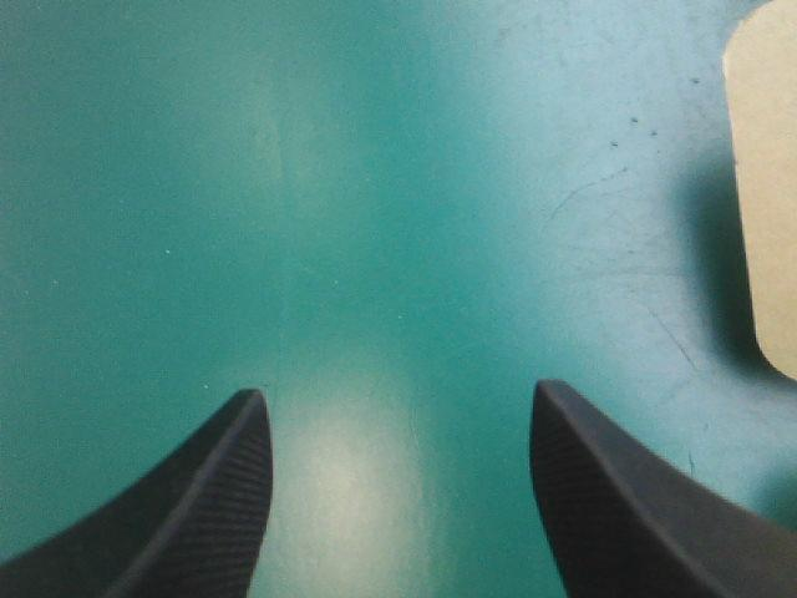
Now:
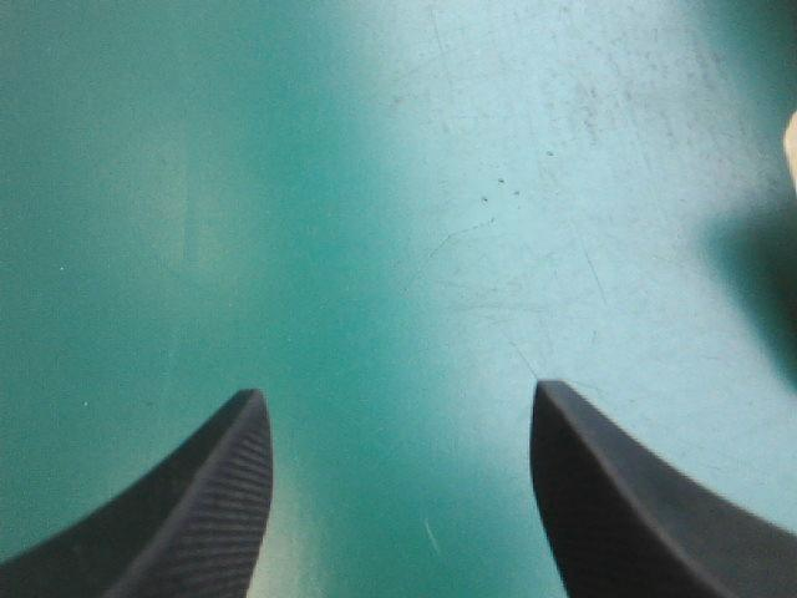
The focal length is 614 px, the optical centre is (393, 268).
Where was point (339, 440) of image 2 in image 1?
[461, 422]
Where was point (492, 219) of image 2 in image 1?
[624, 169]
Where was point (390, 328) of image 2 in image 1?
[509, 300]
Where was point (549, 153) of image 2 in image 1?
[695, 81]
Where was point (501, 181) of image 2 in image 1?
[634, 120]
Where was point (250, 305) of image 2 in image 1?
[357, 279]
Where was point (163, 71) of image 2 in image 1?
[243, 23]
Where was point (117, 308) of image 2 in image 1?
[224, 286]
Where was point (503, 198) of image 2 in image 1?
[638, 142]
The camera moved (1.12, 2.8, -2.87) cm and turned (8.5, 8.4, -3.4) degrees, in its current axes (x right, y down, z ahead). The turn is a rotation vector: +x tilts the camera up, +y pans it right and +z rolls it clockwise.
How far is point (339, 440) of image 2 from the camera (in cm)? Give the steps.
Match in image 1: (461, 422)
Lens distortion: small
Without the rotation = (461, 422) rotated by (-8.5, -8.4, 3.4) degrees = (359, 524)
Parallax in y = 524 - 440 = 84 px
Pixels from centre = 524 - 268 = 256 px
Depth = (focal length × move down - pixels from centre × move ahead) / parallax = (614 × 2.8 - 256 × (-2.87)) / 84 = (1719.2 - (-734.72)) / 84 = 2453.92 / 84 = 29.2 cm
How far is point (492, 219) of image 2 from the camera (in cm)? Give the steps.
Match in image 1: (624, 169)
Lens distortion: small
Without the rotation = (624, 169) rotated by (-8.5, -8.4, 3.4) degrees = (526, 274)
Parallax in y = 274 - 219 = 55 px
Pixels from centre = 274 - 268 = 6 px
Depth = (focal length × move down - pixels from centre × move ahead) / parallax = (614 × 2.8 - 6 × (-2.87)) / 55 = (1719.2 - (-17.22)) / 55 = 1736.42 / 55 = 31.6 cm
